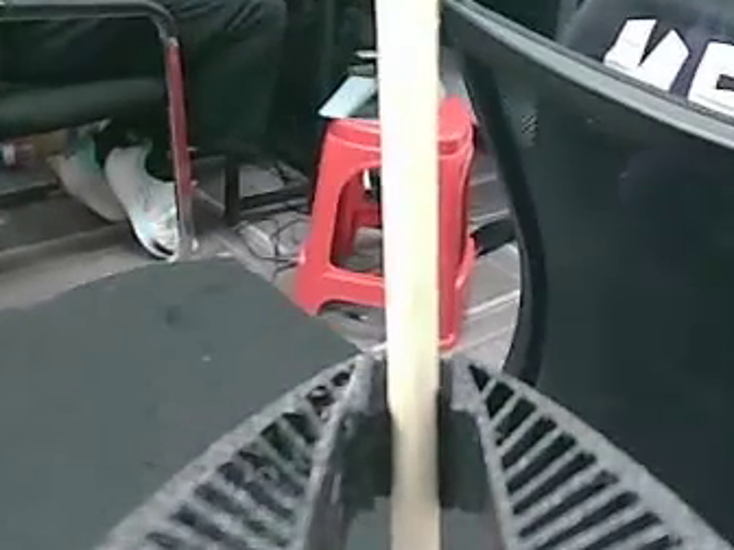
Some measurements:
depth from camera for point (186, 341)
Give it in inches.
Its depth is about 23.0 inches.
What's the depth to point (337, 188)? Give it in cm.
Roughly 163.1 centimeters from the viewpoint.
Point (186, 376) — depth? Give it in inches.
It's about 21.9 inches away.
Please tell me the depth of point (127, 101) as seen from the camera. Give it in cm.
Estimated at 171.4 centimeters.
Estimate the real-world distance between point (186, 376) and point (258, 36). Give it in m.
Approximately 1.322 meters.
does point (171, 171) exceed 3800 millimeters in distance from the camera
no
